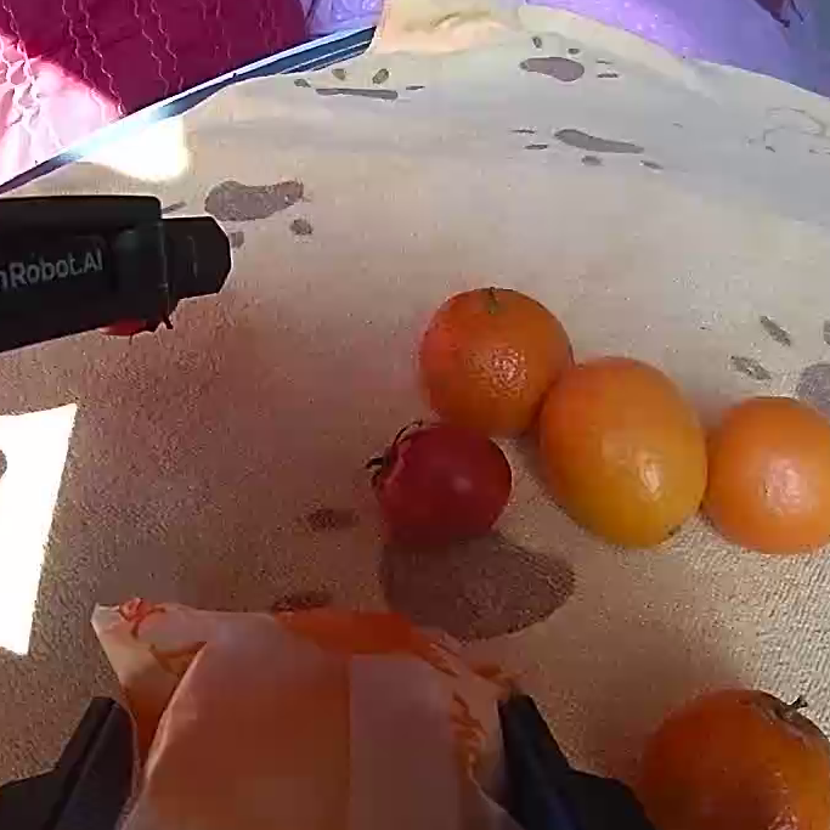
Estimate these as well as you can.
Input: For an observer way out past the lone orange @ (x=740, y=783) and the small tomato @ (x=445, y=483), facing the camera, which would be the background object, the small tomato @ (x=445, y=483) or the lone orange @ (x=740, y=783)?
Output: the lone orange
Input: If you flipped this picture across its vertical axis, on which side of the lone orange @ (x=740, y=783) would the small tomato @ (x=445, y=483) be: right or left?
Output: right
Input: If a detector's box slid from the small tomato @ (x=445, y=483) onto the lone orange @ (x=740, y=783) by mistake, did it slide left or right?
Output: right
